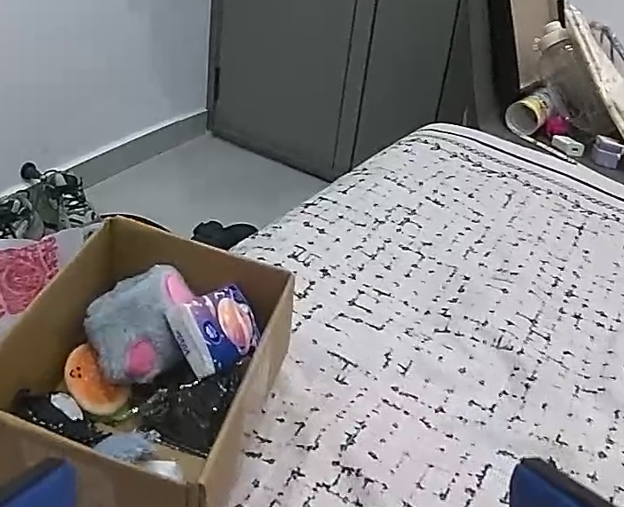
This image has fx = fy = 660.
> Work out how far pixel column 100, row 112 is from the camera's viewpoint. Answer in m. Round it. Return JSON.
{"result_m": 1.63}
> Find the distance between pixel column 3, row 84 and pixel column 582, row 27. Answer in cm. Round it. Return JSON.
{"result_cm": 119}
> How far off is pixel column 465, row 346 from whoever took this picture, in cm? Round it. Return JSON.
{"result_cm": 57}
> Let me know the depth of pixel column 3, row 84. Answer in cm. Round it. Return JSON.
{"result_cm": 133}
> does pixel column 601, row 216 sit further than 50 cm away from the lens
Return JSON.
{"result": true}
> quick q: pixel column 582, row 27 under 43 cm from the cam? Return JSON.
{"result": false}
